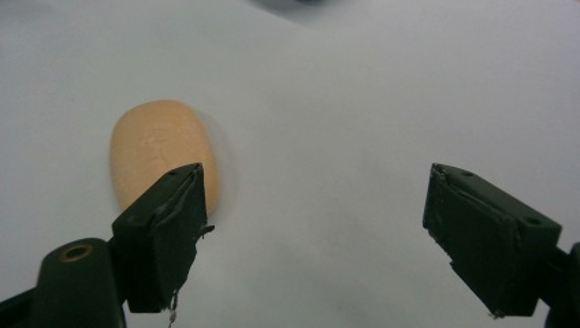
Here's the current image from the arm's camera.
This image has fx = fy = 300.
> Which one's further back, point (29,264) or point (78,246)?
Point (29,264), I'd say.
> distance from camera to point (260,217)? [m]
Depth: 0.178 m.
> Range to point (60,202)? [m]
Roughly 0.180 m.
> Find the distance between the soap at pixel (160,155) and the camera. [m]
I'd estimate 0.167 m.
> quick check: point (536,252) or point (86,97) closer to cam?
Point (536,252) is closer to the camera.
